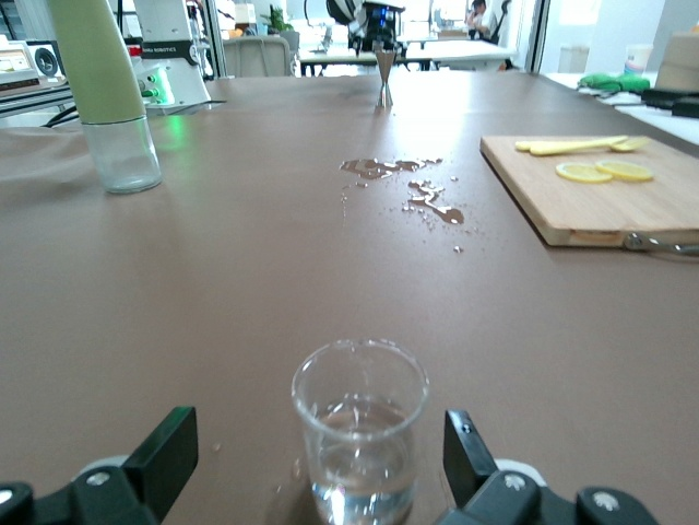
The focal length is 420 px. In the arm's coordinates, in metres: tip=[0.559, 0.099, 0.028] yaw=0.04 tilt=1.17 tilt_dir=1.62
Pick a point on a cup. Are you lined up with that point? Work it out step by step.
Cup: pixel (360, 432)
Spot straight below the gripper: (330, 471)
Offset right in the image ≈ 0.014 m
Offset up in the image ≈ 0.020 m
Image right, in the arm's axes = (cos(yaw), sin(yaw)) = (cos(0.04), sin(0.04)) = (0.999, 0.040)
Image up, in the arm's axes = (-sin(yaw), cos(yaw)) = (-0.040, 0.999)
Move = offset right × image right + offset up × image up = 0.014 × (0.999, 0.040) + 0.020 × (-0.040, 0.999) = (0.013, 0.021) m
Goal = tip + move = (0.559, 0.099) + (0.013, 0.021) = (0.572, 0.120) m
Distance to move = √(0.013² + 0.021²) = 0.025 m
Lined up (within 0.02 m)? 0.025 ≥ 0.02, so no
